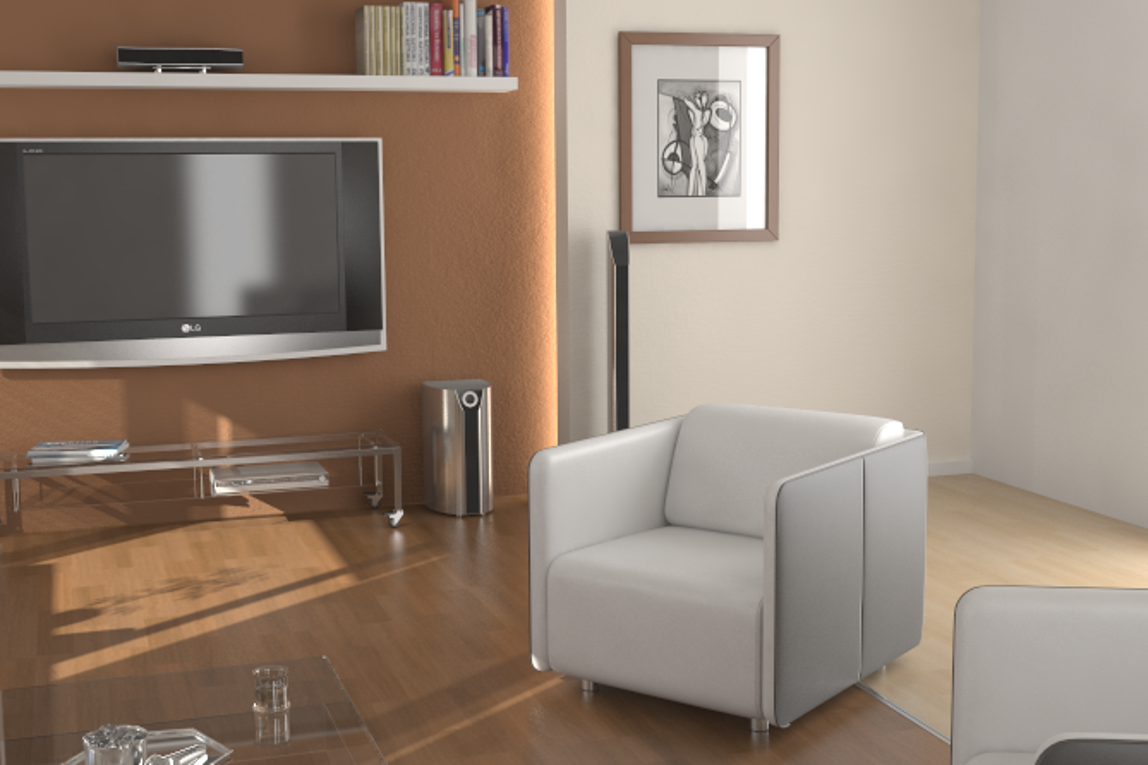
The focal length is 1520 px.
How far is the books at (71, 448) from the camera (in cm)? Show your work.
Edges: (27, 452), (128, 449)
Real span ≈ 38.6 cm
Apparent span = √((128 - 27)² + (452 - 449)²) = 101 px
Distance = focal length · real span / apparent span = 1520 · 38.6 / 101 = 580.9 cm
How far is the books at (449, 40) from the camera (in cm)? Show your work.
Edges: (449, 6), (451, 75)
Real span ≈ 28.3 cm
Apparent span = √((451 - 449)² + (75 - 6)²) = 69 px
Distance = focal length · real span / apparent span = 1520 · 28.3 / 69 = 623.4 cm
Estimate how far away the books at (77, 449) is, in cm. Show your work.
Edges: (27, 452), (128, 449)
Real span ≈ 38.9 cm
Apparent span = √((128 - 27)² + (452 - 449)²) = 101 px
Distance = focal length · real span / apparent span = 1520 · 38.9 / 101 = 585.4 cm
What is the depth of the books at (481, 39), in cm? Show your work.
Edges: (481, 11), (483, 75)
Real span ≈ 26.8 cm
Apparent span = √((483 - 481)² + (75 - 11)²) = 64 px
Distance = focal length · real span / apparent span = 1520 · 26.8 / 64 = 636.5 cm
